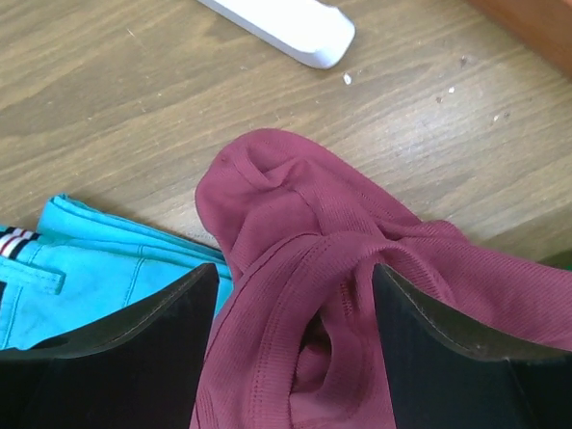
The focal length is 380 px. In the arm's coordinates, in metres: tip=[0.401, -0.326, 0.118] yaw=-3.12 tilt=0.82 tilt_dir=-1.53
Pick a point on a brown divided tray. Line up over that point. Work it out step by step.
Brown divided tray: at (568, 24)
Where the gripper would land: (298, 261)
Gap right in the image ≈ 0.141 m
Gap up in the image ≈ 0.120 m
Image right, in the arm's axes = (cos(yaw), sin(yaw)) = (cos(-3.12), sin(-3.12)) = (-1.000, -0.022)
Image up, in the arm's axes = (-sin(yaw), cos(yaw)) = (0.022, -1.000)
Move = gap right × image right + gap up × image up = 0.141 × (-1.000, -0.022) + 0.120 × (0.022, -1.000) = (-0.138, -0.123) m
Goal = tip + move = (0.401, -0.326) + (-0.138, -0.123) = (0.263, -0.449) m
Distance to move = √((-0.138)² + (-0.123)²) = 0.185 m
Lined up already (within 0.02 m)? 0.185 ≥ 0.02, so no
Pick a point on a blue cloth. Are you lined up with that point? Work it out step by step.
Blue cloth: at (91, 263)
Where the gripper would land: (298, 261)
Gap right in the image ≈ -0.122 m
Gap up in the image ≈ -0.007 m
Image right, in the arm's axes = (cos(yaw), sin(yaw)) = (cos(-3.12), sin(-3.12)) = (-1.000, -0.022)
Image up, in the arm's axes = (-sin(yaw), cos(yaw)) = (0.022, -1.000)
Move = gap right × image right + gap up × image up = -0.122 × (-1.000, -0.022) + (-0.007) × (0.022, -1.000) = (0.122, 0.010) m
Goal = tip + move = (0.401, -0.326) + (0.122, 0.010) = (0.523, -0.316) m
Distance to move = √(0.122² + 0.010²) = 0.122 m
Lined up (within 0.02 m)? 0.122 ≥ 0.02, so no
